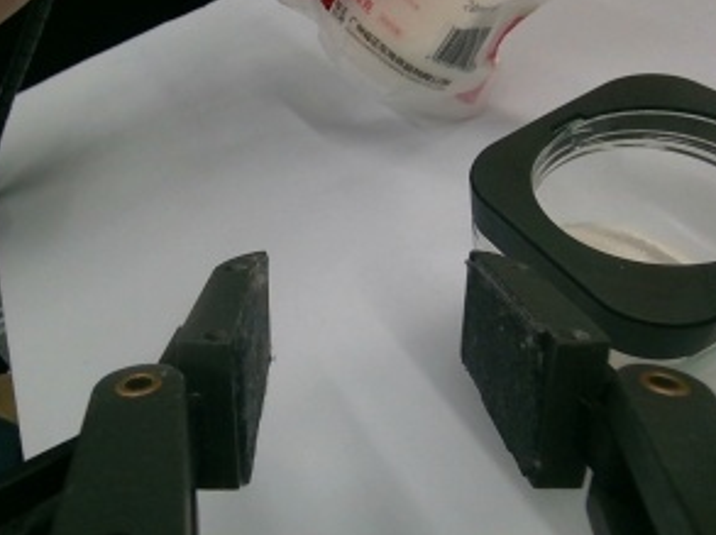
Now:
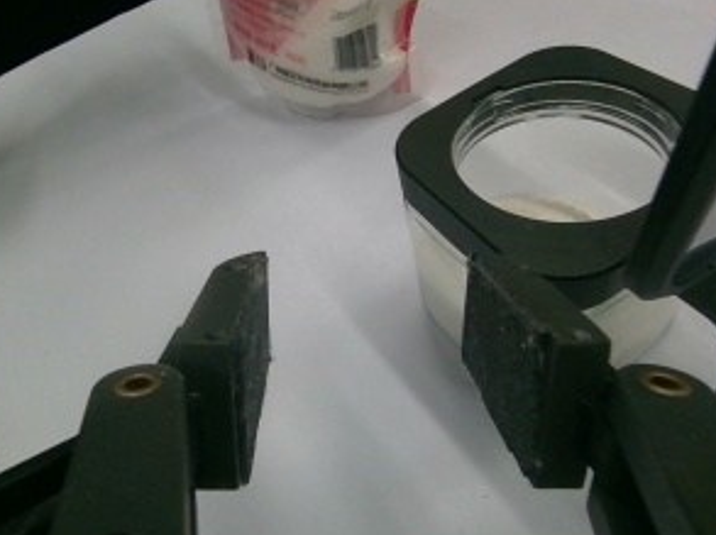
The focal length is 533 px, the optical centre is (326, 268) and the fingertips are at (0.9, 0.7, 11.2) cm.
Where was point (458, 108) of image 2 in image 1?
[537, 133]
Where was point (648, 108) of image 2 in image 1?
out of view
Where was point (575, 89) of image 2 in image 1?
[663, 120]
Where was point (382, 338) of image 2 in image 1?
[432, 364]
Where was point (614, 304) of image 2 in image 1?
[709, 354]
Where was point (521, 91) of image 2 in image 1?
[603, 120]
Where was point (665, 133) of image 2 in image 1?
out of view
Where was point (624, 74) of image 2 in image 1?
out of view
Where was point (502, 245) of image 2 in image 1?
[579, 277]
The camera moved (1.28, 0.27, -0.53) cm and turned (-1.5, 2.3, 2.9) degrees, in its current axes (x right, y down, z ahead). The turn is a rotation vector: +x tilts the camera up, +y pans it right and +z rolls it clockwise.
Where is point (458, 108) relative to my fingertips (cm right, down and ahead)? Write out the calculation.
Same point in image 1: (537, 133)
Lens distortion: small
Without the rotation = (537, 133) rotated by (1.5, -2.3, -2.9) degrees = (507, 110)
Disparity in x = 507 - 458 = 49 px
Pixels from centre = 507 - 326 = 181 px
Depth = (focal length * move right - pixels from centre * move ahead) / disparity = (533 * 1.28 - 181 * (-0.53)) / 49 = (682.24 - (-95.93)) / 49 = 778.17 / 49 = 15.9 cm
Right of the camera = (x - centre x) * depth / focal length = (458 - 326) * 15.9 / 533 = 3.9 cm
Down from the camera = (y - centre y) * depth / focal length = (108 - 268) * 15.9 / 533 = -4.8 cm
From the fingertips = (right, down, depth) - fingertips = (3.9, -4.8, 15.9) - (0.9, 0.7, 11.2) = (3.0, -5.5, 4.7) cm
Would the fingertips close on that exact spot? no
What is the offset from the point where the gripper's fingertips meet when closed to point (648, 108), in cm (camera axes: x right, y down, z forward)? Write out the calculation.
Same point in image 1: out of view, so can't triangulate
Estimated depth: about 14.3 cm
Right of the camera = (x - centre x) * depth / focal length = (648 - 326) * 14.3 / 533 = 8.6 cm
Down from the camera = (y - centre y) * depth / focal length = (108 - 268) * 14.3 / 533 = -4.3 cm
From the fingertips = (right, down, depth) - fingertips = (8.6, -4.3, 14.3) - (0.9, 0.7, 11.2) = (7.7, -5.0, 3.1) cm
Would the fingertips close on that exact spot? no
